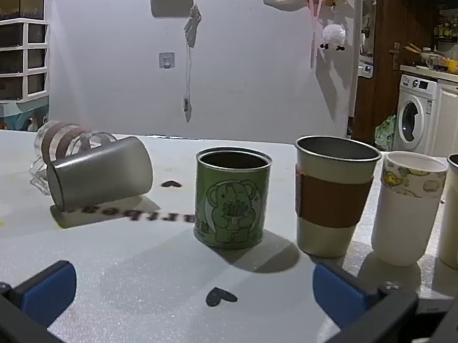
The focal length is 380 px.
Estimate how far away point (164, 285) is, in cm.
29.7
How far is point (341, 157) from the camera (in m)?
0.34
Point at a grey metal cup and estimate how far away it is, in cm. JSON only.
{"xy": [101, 178], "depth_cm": 41.1}
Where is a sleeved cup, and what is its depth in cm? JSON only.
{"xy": [335, 202], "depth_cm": 31.3}
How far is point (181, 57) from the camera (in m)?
1.27
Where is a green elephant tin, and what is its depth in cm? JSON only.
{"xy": [233, 205], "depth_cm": 34.1}
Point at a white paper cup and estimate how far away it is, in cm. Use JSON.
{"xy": [409, 207], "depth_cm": 29.0}
